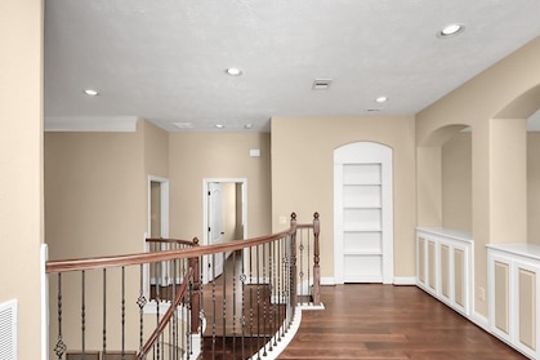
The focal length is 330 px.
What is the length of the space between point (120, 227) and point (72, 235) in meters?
0.78

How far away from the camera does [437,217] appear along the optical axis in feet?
16.3

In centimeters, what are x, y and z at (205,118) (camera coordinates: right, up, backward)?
(-103, 97, -541)

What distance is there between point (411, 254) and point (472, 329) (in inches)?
72.6

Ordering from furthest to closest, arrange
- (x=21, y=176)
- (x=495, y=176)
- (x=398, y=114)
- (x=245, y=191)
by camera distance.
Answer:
1. (x=245, y=191)
2. (x=398, y=114)
3. (x=495, y=176)
4. (x=21, y=176)

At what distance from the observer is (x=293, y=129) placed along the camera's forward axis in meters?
5.30

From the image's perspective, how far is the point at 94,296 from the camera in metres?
5.17

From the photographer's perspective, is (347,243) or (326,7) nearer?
(326,7)

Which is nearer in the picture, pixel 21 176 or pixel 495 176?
pixel 21 176

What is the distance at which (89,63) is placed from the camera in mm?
3326

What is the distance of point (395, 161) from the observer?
5203 mm

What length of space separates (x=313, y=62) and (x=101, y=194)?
4135mm

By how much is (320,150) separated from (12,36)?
4170mm

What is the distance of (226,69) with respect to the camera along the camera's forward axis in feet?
11.2

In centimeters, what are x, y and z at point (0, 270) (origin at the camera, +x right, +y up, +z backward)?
(-118, -40, -144)

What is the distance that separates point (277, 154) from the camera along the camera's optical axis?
5.26 metres

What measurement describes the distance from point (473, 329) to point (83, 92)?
5.21 metres

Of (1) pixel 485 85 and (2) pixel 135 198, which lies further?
(2) pixel 135 198

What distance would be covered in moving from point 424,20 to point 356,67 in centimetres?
90

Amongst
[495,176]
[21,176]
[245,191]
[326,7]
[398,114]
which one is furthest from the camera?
[245,191]

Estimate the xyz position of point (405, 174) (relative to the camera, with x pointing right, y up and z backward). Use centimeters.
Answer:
(216, 6, -516)

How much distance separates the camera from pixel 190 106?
4758 millimetres

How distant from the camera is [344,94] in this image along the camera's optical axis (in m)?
4.19
